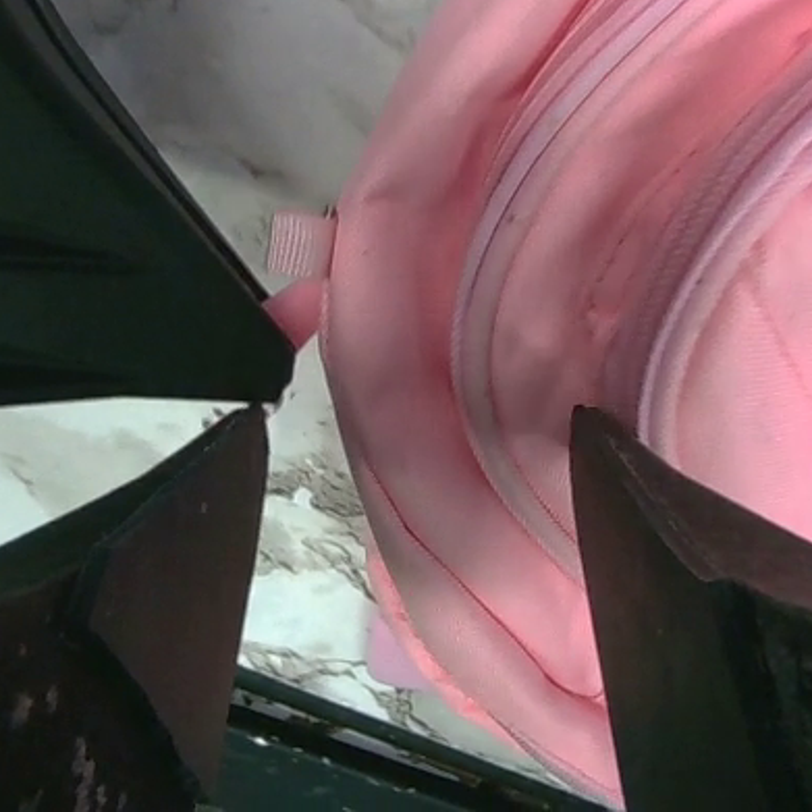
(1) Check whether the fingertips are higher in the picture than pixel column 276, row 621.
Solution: Yes.
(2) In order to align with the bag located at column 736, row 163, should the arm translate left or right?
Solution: Pretty sure it's right.
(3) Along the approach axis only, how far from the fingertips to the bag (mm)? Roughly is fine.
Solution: Roughly 20 mm ahead of the tips.
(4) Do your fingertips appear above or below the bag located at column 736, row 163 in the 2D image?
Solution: In the 2D image, the fingertips are below the bag located at column 736, row 163.
